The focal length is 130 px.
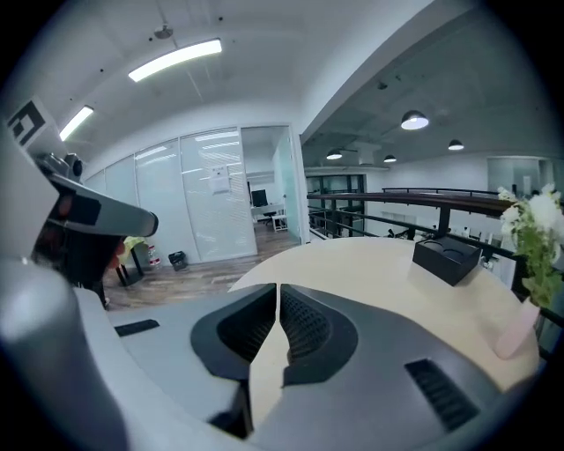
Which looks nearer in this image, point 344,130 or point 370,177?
point 344,130

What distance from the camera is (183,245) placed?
86.66 inches

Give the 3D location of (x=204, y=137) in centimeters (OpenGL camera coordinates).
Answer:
(-130.6, 145.2, -189.0)

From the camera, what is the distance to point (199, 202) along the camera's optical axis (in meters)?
2.107

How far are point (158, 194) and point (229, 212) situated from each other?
1.445 meters

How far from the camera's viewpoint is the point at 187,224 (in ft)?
7.016

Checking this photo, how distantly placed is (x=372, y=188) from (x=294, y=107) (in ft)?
18.737

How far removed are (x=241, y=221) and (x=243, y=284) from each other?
1948 mm

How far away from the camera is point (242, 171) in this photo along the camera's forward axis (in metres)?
2.131

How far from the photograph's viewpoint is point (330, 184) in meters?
5.865

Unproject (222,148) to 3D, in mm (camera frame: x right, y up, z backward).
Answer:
(-971, 1249, -1990)

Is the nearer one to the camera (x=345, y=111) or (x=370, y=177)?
(x=345, y=111)

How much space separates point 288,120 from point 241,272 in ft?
8.848

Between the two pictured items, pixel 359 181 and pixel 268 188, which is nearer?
pixel 268 188

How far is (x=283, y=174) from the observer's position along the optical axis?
300.6 centimetres

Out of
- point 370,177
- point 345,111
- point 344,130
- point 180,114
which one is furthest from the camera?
point 370,177

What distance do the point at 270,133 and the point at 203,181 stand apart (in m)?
1.605

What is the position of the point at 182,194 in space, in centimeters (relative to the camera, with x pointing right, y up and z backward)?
(-170.8, 49.0, -202.2)

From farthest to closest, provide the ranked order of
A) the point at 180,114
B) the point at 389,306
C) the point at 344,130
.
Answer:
1. the point at 344,130
2. the point at 180,114
3. the point at 389,306

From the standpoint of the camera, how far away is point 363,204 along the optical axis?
20.633 feet

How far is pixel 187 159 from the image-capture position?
191.3cm

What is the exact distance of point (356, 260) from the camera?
0.499 meters

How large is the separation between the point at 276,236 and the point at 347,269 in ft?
9.876
